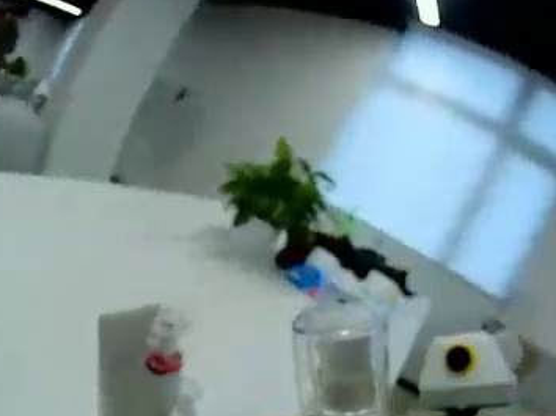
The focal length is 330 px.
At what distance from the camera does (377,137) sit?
2.302 metres

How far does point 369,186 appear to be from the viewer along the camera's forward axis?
2.289 metres

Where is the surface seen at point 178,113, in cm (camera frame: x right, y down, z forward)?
(-99.2, -95.1, 310.1)

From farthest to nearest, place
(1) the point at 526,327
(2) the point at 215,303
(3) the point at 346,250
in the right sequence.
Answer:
(1) the point at 526,327, (3) the point at 346,250, (2) the point at 215,303

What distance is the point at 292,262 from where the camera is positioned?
3.514 ft

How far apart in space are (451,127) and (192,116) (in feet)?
7.291

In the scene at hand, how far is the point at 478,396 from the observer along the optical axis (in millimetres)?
182

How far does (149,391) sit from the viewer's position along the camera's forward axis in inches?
10.23

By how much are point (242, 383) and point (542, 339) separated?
2.252 m

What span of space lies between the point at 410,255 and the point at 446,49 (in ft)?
5.399

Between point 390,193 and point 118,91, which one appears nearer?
point 390,193

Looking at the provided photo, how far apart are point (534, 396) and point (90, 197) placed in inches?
102.94

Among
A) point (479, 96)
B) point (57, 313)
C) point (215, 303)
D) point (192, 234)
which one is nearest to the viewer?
point (57, 313)

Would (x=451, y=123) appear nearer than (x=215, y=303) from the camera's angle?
No

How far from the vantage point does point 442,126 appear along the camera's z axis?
2.116 m

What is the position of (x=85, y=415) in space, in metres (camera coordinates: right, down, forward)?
(-0.235, 0.213, 0.280)

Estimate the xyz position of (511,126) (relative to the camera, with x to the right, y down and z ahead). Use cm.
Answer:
(158.4, -67.4, 189.5)

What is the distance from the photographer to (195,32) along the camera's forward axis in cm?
321.8

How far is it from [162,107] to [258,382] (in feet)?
10.678

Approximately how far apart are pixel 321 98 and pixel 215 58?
1.232 meters

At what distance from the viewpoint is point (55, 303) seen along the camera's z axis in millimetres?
438

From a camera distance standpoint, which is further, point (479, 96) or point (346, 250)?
point (479, 96)

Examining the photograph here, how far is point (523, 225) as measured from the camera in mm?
1785
